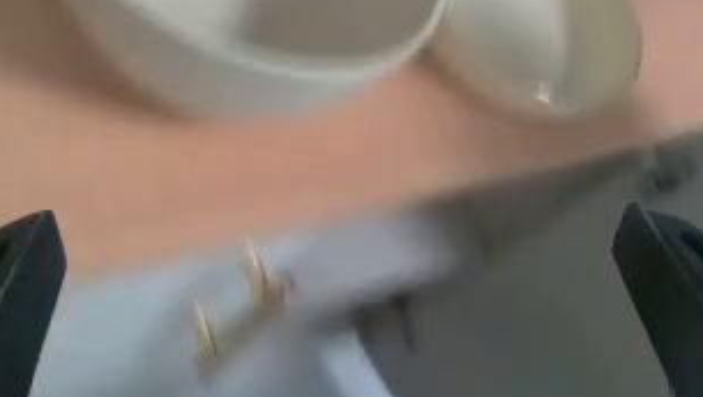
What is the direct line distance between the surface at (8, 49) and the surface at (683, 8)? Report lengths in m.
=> 0.424
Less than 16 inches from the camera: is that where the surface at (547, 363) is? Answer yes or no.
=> No
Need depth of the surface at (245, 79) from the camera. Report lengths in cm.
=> 22.6
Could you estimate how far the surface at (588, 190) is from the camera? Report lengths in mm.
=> 704
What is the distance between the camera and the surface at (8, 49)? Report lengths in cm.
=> 24.7
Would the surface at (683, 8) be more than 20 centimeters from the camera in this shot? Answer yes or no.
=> Yes
